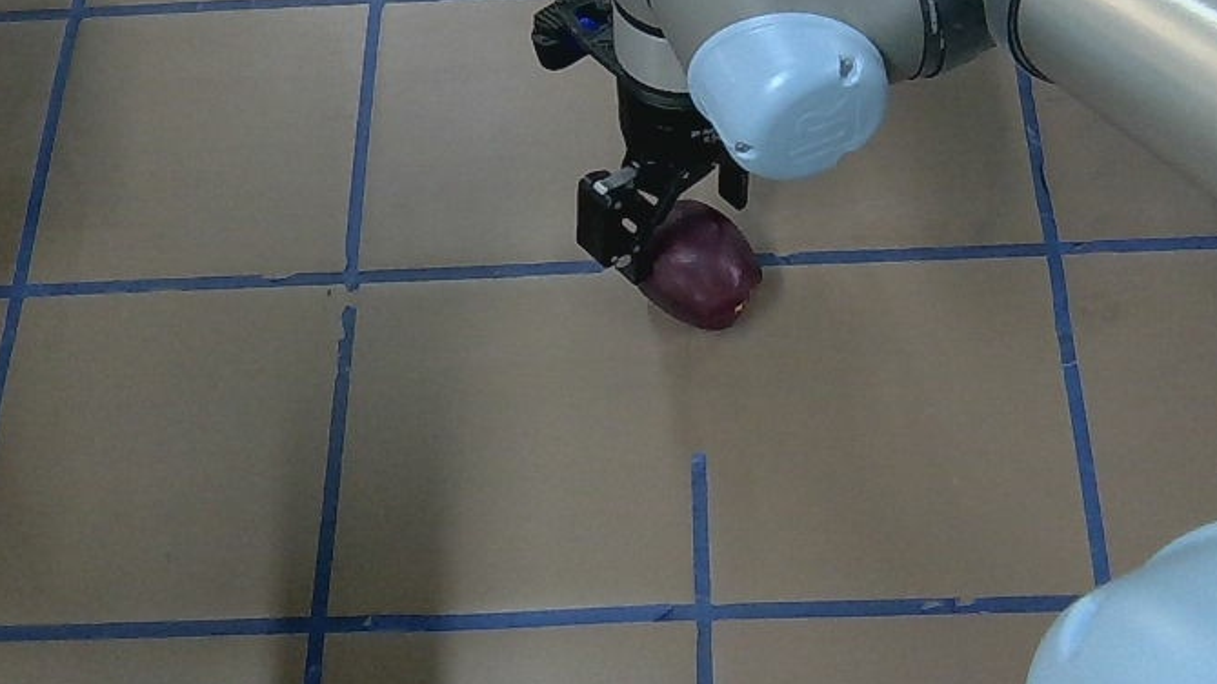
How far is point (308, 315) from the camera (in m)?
0.885
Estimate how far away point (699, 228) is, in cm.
81.5
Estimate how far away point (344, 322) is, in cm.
87.6
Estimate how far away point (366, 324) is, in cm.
87.5
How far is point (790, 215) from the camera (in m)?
0.896
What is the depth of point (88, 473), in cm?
84.2
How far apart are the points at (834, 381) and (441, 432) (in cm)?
26.3
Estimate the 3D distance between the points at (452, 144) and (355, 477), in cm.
25.7
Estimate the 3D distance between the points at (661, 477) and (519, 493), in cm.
9.3
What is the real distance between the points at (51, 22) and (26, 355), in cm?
28.1
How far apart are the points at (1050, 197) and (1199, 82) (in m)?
0.475
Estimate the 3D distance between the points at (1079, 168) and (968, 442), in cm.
22.2
